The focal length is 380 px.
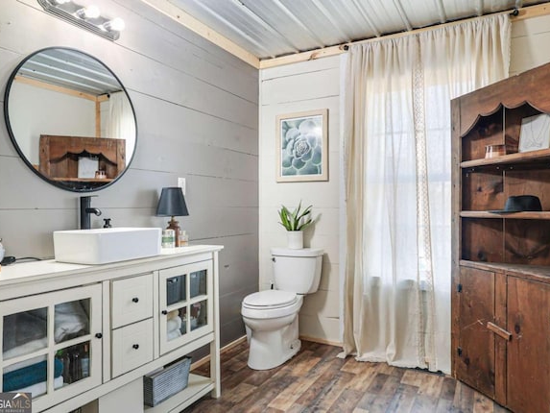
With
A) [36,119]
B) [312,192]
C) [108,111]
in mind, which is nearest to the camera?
[36,119]

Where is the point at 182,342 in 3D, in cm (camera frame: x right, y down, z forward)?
(-50, 74, 206)

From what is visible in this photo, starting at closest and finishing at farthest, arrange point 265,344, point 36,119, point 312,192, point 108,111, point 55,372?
point 55,372, point 36,119, point 108,111, point 265,344, point 312,192

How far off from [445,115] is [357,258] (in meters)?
1.20

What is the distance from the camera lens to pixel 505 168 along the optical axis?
92.8 inches

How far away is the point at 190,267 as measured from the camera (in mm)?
2118

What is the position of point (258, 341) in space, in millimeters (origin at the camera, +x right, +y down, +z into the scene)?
(-117, 968, 2725)

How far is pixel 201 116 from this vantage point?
9.08 ft

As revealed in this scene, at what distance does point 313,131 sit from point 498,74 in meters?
1.38

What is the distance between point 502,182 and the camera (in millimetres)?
2411

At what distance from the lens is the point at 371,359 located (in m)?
2.81

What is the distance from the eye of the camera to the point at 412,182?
8.94 ft

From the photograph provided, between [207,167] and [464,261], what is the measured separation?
73.8 inches

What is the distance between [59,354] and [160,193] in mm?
1137

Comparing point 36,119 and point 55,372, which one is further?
point 36,119

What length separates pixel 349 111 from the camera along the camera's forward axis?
294 cm

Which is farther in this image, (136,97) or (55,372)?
(136,97)

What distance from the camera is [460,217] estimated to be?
2.44 meters

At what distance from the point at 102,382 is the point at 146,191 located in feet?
3.59

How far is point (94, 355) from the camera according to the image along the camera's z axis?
159 centimetres

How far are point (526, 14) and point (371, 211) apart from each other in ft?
5.35

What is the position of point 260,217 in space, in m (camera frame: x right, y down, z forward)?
(-0.13, 0.10, 3.45)

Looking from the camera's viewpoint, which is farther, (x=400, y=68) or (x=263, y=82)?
(x=263, y=82)
